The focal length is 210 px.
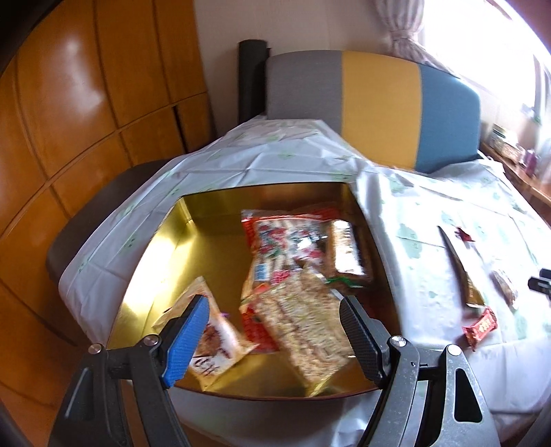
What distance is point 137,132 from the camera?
0.732 metres

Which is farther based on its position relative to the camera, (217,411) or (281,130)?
(281,130)

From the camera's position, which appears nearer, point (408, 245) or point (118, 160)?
point (408, 245)

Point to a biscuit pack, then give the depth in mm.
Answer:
(346, 251), 218 mm

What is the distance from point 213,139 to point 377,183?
1.289 metres

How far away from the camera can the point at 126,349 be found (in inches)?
2.46

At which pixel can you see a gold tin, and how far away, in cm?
(193, 261), 28.5 cm

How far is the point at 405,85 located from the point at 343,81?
29.2cm

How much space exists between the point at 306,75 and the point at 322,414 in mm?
1102

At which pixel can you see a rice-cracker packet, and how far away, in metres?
(303,323), 0.175 metres

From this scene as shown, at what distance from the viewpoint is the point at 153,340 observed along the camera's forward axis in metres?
0.068

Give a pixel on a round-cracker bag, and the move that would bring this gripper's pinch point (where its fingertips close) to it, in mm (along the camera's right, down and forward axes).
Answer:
(214, 340), offset (-51, 52, 32)

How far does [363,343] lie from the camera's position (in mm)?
76

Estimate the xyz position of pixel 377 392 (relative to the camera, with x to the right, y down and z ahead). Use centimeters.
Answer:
(9.7, 14.2, 14.2)

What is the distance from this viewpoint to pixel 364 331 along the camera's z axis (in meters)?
0.078

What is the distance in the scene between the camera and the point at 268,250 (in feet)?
0.813

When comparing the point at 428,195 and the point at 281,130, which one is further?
the point at 281,130

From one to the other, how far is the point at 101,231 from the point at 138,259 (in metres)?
0.204

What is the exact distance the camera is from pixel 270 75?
31.42 inches

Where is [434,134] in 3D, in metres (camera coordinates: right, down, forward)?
(0.733, -0.483, 0.667)

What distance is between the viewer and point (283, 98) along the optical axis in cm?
84.5

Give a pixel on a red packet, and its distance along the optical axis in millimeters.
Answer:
(286, 237), 264 millimeters
